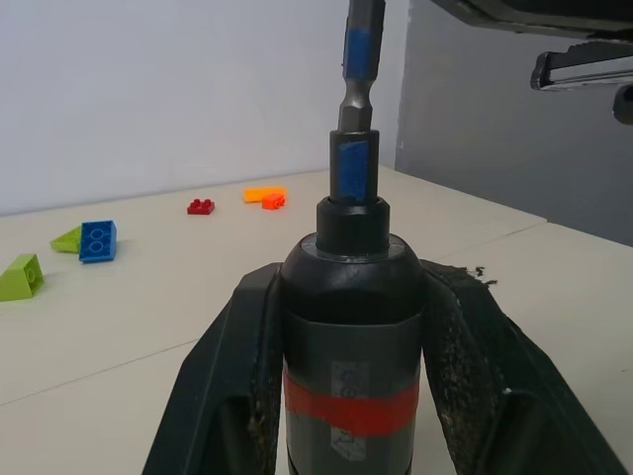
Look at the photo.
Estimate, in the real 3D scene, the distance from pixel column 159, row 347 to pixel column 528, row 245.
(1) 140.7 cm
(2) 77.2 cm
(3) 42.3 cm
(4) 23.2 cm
(3) 42.3 cm
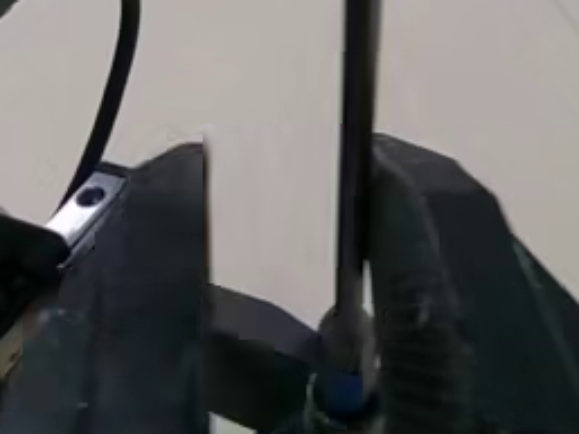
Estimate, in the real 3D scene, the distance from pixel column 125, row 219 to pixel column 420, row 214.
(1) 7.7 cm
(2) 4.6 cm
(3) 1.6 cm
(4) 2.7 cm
(4) 2.7 cm
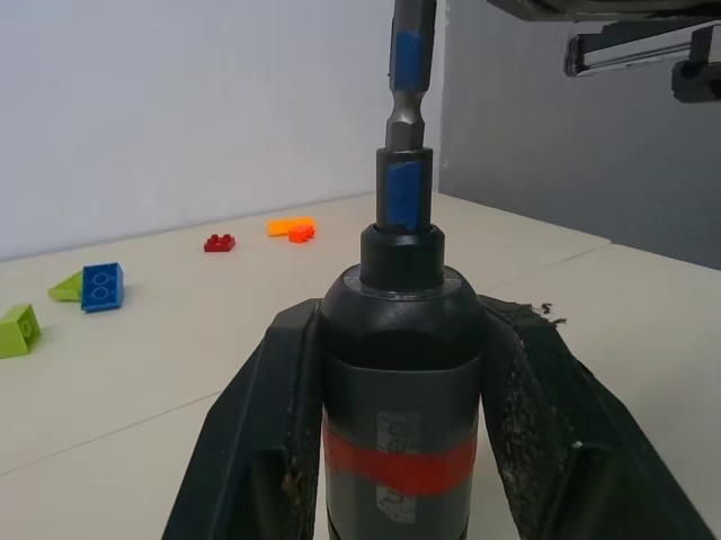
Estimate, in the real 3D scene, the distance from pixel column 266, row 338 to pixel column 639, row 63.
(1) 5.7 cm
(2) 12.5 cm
(2) 12.5 cm
